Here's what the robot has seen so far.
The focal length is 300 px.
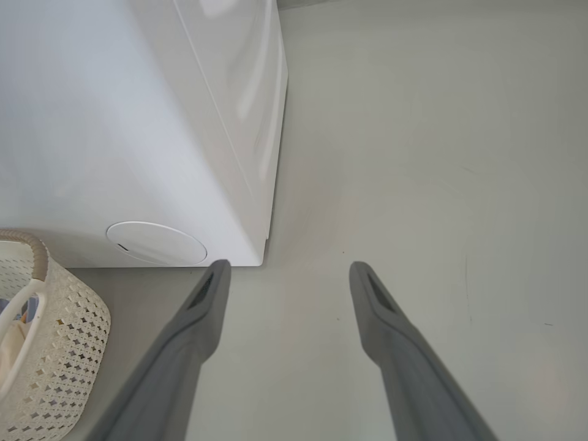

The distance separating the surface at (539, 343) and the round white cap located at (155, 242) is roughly 16 inches.
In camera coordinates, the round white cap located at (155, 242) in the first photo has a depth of 12 inches.
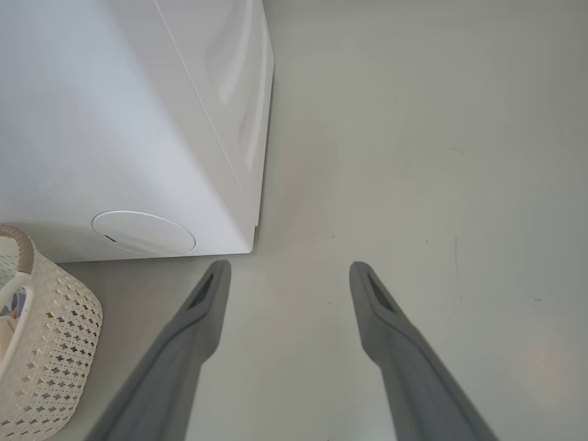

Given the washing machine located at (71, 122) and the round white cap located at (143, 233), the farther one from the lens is the round white cap.
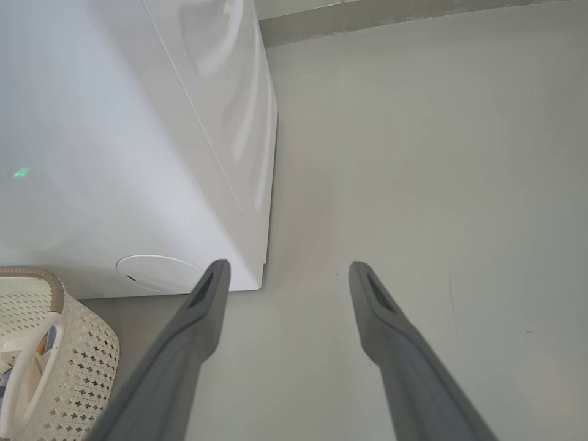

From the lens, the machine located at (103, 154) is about 8 inches away.
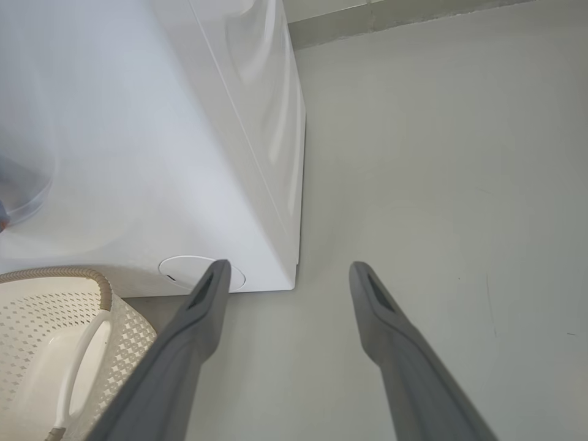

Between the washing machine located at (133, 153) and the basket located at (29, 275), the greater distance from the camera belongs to the basket.
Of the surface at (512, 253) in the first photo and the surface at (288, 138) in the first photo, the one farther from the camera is the surface at (288, 138) in the first photo.
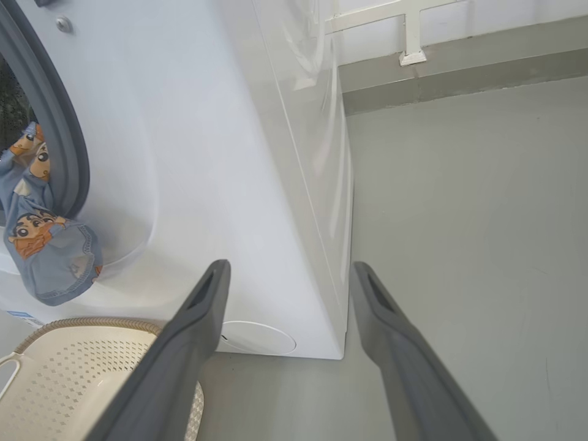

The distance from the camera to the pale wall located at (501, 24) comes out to 32 inches.
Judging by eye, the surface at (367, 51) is 35 inches from the camera.
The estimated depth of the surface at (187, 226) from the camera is 9 inches.
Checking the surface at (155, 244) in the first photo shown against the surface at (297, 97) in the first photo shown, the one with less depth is the surface at (155, 244) in the first photo shown.
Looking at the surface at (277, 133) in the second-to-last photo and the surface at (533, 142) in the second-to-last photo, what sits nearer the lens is the surface at (277, 133) in the second-to-last photo.
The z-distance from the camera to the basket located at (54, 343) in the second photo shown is 11 inches.
